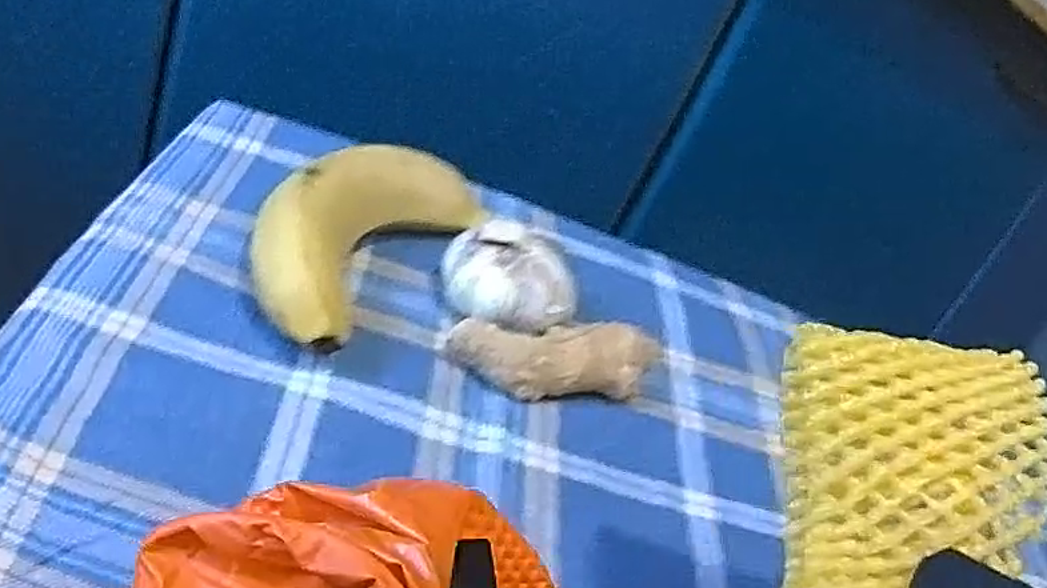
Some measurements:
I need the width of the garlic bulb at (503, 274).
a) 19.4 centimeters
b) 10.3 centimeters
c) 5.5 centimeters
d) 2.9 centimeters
c
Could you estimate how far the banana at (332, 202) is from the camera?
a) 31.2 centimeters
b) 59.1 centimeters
a
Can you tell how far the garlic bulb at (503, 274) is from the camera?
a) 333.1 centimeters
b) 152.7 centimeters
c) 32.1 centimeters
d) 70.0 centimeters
c
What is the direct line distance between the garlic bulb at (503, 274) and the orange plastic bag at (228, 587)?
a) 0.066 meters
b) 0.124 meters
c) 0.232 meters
c
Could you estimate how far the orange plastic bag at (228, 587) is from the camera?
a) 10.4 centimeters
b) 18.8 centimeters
a
